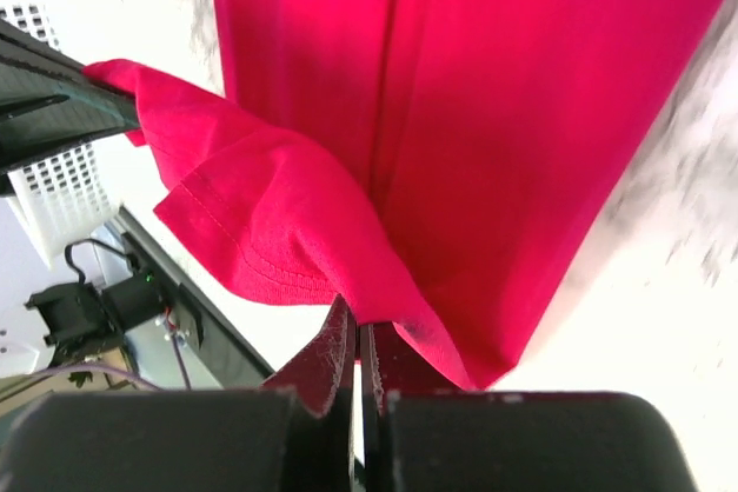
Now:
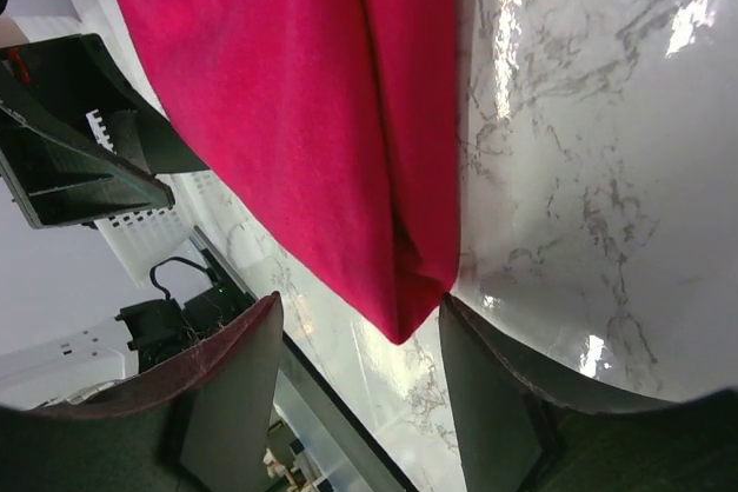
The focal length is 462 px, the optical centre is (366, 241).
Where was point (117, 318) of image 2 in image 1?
[27, 305]
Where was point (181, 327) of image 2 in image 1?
[103, 319]
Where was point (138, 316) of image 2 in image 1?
[53, 304]
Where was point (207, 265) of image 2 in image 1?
[129, 250]
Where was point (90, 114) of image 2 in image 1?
hidden
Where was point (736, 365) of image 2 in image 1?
out of view
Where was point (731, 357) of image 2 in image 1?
out of view
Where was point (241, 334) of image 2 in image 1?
on the gripper
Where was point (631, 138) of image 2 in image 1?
out of view
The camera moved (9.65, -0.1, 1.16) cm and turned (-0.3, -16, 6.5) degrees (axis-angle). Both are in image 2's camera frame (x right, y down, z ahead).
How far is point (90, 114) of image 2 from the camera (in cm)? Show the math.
Same point in image 1: hidden, so can't triangulate
Depth by eye ≈ 32.4 cm
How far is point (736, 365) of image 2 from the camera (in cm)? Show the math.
Same point in image 1: out of view, so can't triangulate
Depth by eye ≈ 8.6 cm
